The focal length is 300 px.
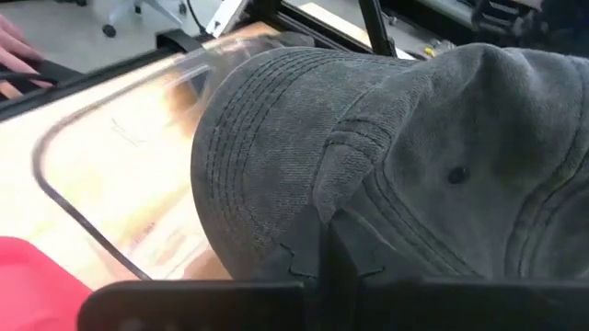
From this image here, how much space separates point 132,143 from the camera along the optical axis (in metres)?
0.250

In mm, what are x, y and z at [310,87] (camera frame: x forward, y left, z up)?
(120, -7, 32)

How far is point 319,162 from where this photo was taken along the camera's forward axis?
0.105 meters

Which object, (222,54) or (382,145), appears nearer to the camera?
(382,145)

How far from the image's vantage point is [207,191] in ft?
0.424

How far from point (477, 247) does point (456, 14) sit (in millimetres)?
686

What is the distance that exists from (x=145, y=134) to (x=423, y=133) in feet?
0.765

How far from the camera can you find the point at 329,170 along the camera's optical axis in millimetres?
101

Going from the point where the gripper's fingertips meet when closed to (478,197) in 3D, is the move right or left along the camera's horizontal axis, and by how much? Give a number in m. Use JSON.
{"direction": "right", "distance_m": 0.069}

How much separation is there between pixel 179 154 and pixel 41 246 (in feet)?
0.365

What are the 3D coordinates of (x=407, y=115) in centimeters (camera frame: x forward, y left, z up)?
(10.4, -4.0, 1.8)

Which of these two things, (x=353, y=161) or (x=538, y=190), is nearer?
(x=353, y=161)

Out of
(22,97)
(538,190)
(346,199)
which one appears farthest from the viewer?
(22,97)

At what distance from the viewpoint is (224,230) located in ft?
0.415

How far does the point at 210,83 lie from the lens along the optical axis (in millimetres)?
310

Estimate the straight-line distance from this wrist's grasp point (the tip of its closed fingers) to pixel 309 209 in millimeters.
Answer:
10

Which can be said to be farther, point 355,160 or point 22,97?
point 22,97

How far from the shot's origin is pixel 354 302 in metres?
0.065

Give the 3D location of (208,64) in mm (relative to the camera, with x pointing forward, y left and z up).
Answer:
(316, 90, 109)

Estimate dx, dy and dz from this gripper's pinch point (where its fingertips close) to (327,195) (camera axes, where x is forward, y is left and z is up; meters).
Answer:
(-0.011, -0.001, 0.009)

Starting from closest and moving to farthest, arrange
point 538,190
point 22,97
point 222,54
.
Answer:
point 538,190, point 22,97, point 222,54

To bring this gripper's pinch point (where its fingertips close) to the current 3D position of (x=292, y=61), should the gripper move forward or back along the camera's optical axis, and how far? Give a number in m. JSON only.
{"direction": "forward", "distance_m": 0.024}

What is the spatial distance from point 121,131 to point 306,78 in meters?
0.203

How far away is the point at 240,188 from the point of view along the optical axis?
12.0 cm

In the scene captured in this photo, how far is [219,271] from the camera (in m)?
0.201

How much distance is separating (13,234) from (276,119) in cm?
18.6

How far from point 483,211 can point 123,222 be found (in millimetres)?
214
